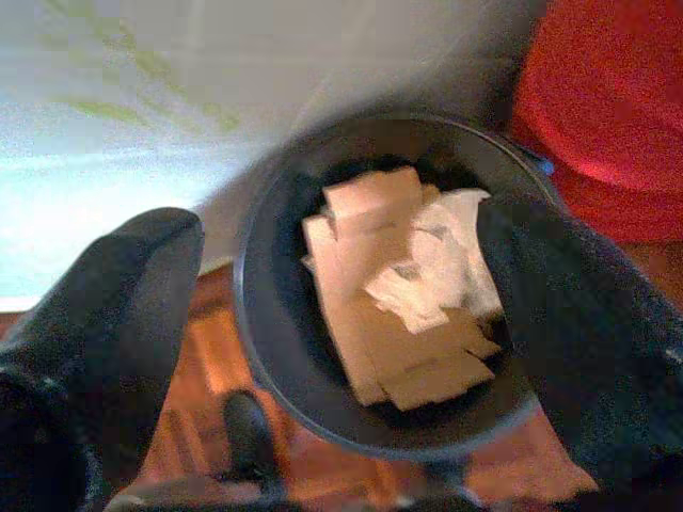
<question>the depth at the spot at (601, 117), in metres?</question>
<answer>0.324m</answer>
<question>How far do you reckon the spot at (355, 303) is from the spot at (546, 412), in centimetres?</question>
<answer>38.3cm</answer>
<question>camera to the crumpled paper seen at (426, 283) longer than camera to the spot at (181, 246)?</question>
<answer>yes</answer>
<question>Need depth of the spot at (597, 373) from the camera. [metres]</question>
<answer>0.064m</answer>
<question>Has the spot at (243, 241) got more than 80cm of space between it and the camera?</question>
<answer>no</answer>
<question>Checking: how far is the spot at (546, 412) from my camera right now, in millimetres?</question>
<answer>79mm</answer>
